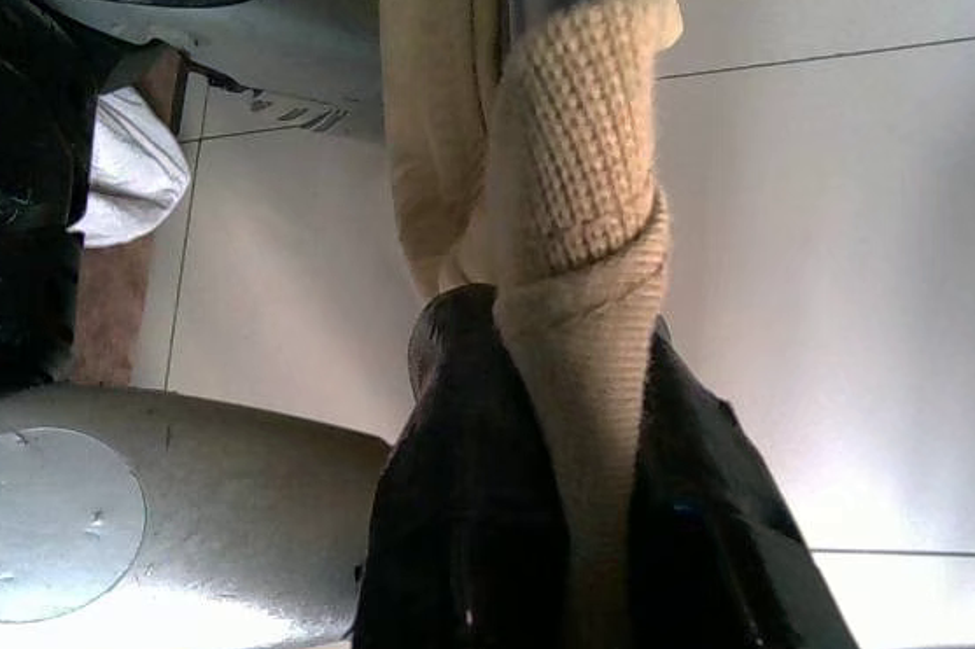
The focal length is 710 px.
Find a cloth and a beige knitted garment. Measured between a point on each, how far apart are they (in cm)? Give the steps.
Cloth: pixel (139, 165), depth ~ 85.5 cm
Beige knitted garment: pixel (562, 226), depth ~ 5.9 cm
Gap across the image ~ 50.3 cm
Depth gap = 85.5 - 5.9 = 79.6 cm
Total distance = sqrt(gap across the image**2 + depth gap**2) = sqrt(50.3**2 + 79.6**2) = 94.2 cm
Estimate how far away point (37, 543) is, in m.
0.18
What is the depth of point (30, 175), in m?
0.21
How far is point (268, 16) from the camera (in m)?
0.27
